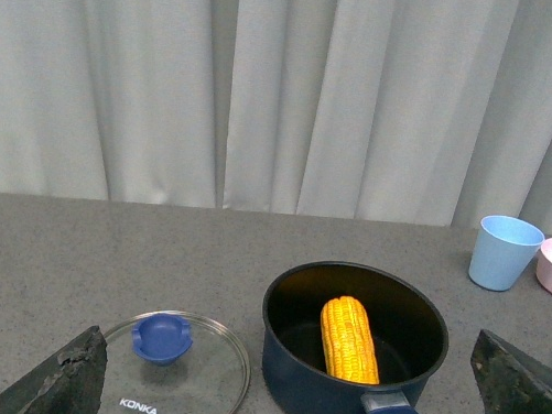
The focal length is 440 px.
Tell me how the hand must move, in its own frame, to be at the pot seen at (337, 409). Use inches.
In the end effector's own frame, reaching the pot seen at (337, 409) takes a move of 2.6 in to the right, 8.5 in down and 6.8 in forward.
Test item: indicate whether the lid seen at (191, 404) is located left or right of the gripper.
Left, that's it.
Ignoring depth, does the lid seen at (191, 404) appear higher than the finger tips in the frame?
No.
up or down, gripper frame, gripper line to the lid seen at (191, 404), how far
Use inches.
Nudge it 9.9 in down.
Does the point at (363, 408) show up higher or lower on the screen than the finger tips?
The point at (363, 408) is lower in the image.
